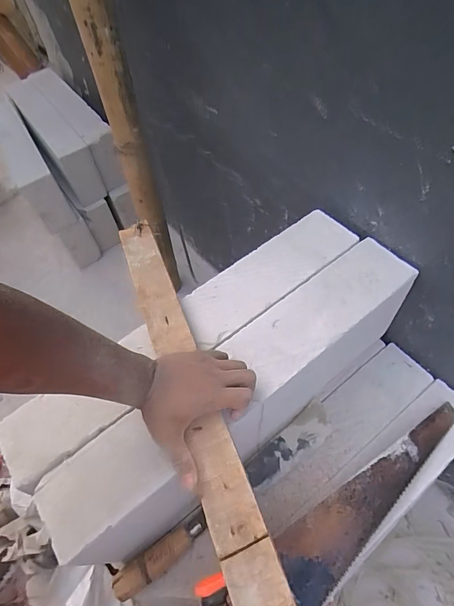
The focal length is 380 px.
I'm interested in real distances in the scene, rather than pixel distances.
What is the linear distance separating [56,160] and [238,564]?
126.7cm

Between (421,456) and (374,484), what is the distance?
9.6 centimetres

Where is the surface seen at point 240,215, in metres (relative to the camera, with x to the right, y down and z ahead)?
(0.034, -0.216, 0.925)

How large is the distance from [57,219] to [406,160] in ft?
3.472

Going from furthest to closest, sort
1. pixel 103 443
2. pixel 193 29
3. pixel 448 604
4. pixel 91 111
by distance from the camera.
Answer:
pixel 91 111, pixel 448 604, pixel 193 29, pixel 103 443

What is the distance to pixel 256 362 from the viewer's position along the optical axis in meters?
0.501

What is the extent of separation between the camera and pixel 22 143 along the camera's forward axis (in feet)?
4.540

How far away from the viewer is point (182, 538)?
559 millimetres

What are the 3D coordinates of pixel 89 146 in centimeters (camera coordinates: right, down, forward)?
(-44.3, -50.6, 121.3)

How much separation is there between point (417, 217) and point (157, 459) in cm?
45.9

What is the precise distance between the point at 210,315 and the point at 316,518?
1.026 ft

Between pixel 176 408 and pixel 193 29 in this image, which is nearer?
pixel 176 408

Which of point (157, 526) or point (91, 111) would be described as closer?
point (157, 526)

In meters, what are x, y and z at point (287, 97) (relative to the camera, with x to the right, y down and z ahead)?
(0.092, -0.311, 0.568)

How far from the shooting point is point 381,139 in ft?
1.558

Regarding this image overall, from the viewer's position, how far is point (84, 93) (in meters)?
1.447

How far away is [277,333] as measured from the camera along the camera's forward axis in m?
0.525

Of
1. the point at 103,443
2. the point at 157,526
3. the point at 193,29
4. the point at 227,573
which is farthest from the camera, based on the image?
the point at 193,29

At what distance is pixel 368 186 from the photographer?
550mm

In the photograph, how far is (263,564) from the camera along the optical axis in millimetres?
359

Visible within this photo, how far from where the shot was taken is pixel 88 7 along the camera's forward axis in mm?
655

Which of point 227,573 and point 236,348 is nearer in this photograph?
point 227,573

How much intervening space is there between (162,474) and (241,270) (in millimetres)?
310
